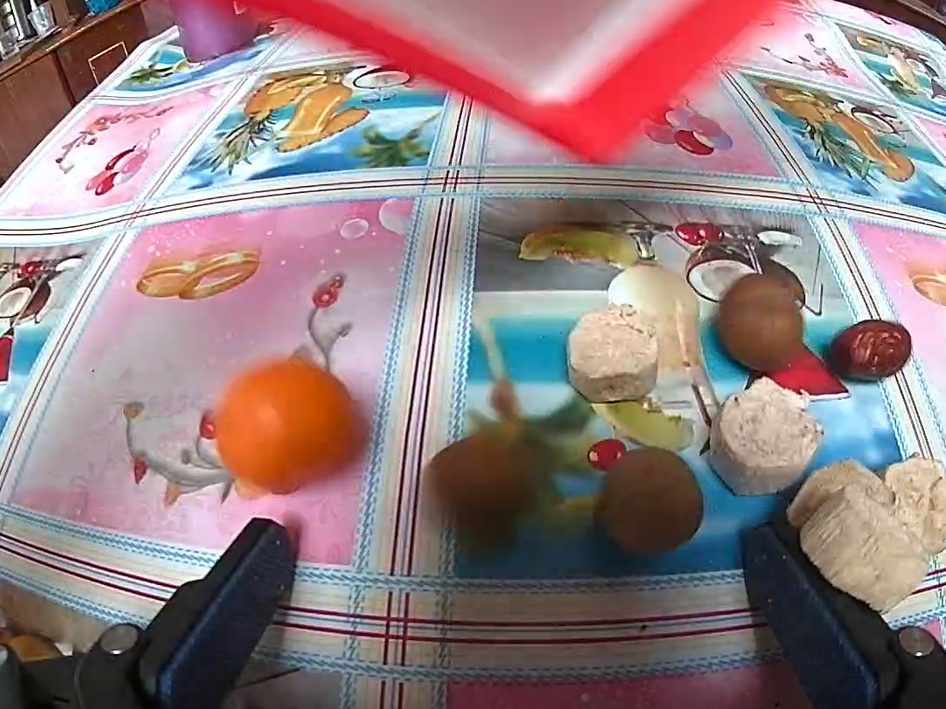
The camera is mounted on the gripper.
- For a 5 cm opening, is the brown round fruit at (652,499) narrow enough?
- yep
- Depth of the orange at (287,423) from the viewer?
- roughly 10.6 cm
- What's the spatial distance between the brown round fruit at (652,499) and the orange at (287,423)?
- roughly 7.7 cm
